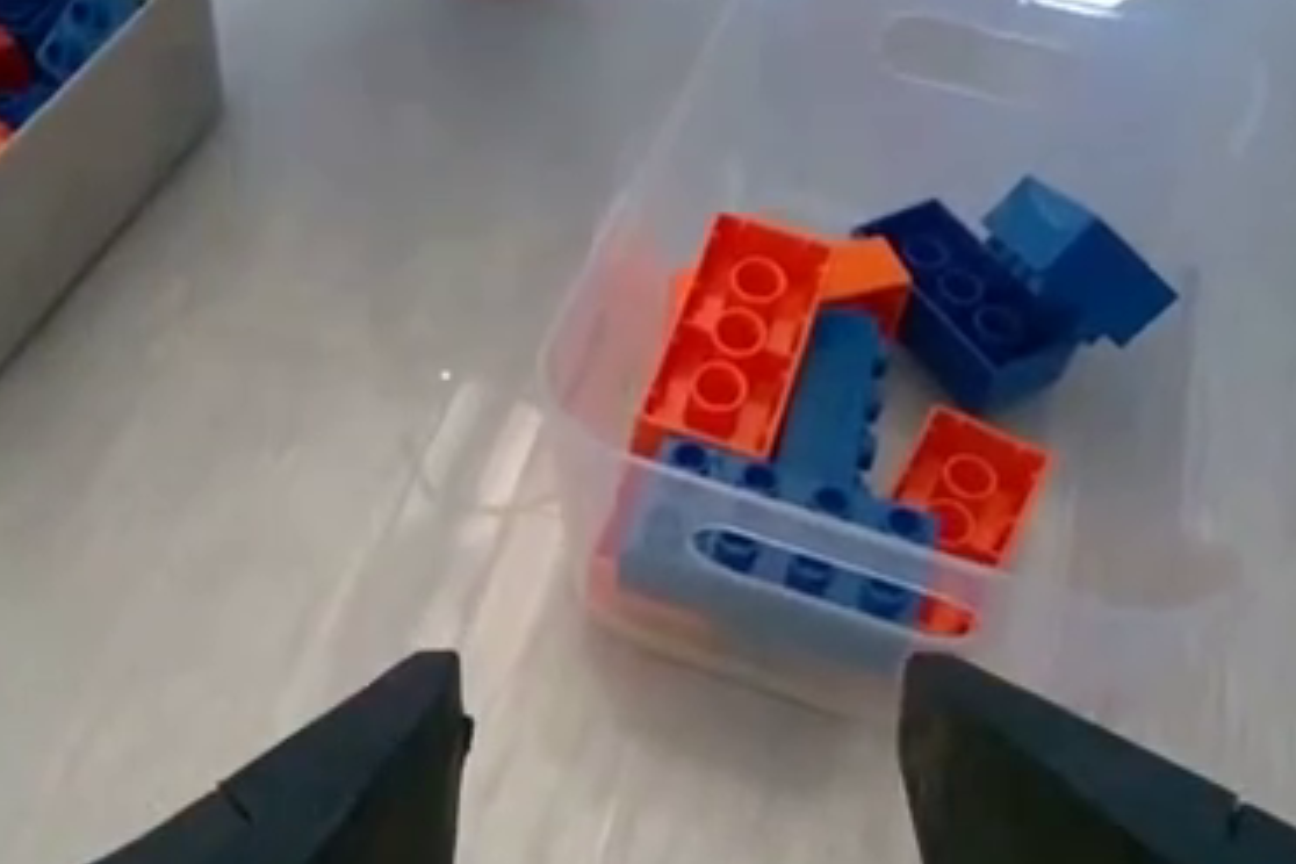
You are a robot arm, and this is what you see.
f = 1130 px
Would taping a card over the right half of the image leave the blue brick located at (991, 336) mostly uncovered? no
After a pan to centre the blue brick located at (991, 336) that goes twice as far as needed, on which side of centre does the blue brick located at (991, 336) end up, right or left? left
